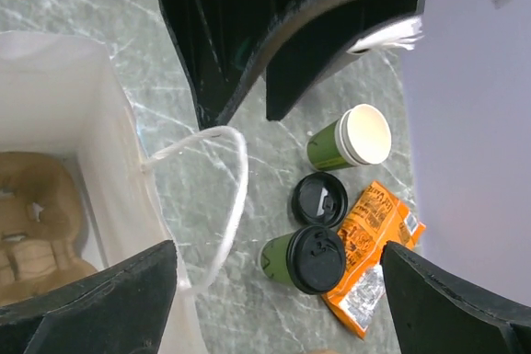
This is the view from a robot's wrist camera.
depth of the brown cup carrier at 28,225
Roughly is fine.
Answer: 369 millimeters.
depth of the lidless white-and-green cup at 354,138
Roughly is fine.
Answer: 512 millimeters.
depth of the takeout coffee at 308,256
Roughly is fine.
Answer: 452 millimeters.
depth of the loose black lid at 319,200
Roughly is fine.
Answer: 590 millimeters.
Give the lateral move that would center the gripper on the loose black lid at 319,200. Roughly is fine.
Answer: Right 47 millimeters.
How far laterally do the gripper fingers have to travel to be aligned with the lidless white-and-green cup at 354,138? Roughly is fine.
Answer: Right 91 millimeters.
